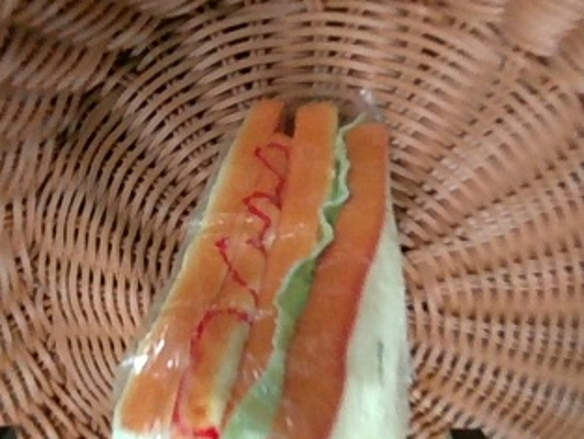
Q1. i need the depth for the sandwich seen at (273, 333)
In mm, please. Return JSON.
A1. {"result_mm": 157}

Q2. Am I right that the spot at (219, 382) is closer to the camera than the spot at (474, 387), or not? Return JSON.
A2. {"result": true}

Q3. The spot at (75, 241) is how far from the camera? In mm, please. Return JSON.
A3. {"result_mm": 270}

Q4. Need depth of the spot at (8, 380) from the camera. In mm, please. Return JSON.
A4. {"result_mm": 275}

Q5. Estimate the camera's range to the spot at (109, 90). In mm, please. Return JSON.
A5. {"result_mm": 252}

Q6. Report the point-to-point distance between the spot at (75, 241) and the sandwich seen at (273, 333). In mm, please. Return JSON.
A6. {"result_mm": 137}

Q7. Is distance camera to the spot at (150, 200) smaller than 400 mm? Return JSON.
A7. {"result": true}

